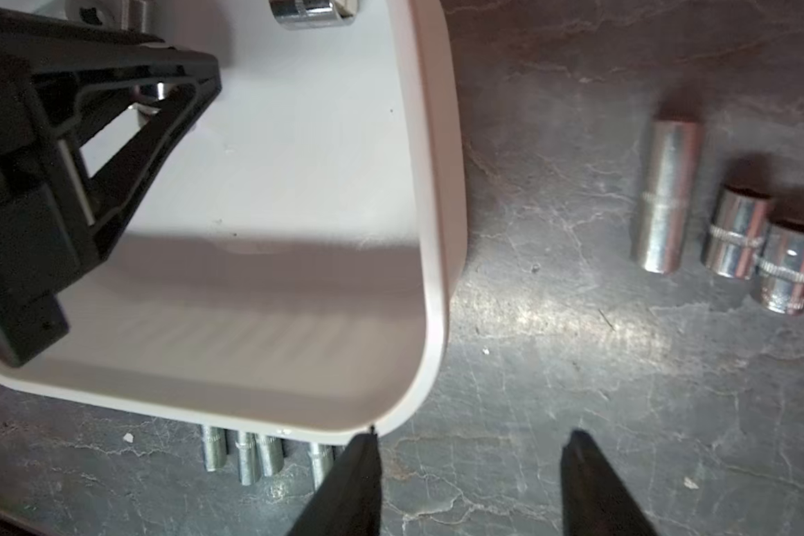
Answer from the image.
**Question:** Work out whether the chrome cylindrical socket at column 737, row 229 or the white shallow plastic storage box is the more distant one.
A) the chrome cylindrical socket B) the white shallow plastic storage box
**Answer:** B)

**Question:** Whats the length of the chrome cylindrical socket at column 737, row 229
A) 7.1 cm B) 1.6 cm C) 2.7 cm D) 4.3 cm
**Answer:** C)

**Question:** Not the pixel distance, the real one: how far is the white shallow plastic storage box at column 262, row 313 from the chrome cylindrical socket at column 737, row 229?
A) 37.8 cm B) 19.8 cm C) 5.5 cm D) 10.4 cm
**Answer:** B)

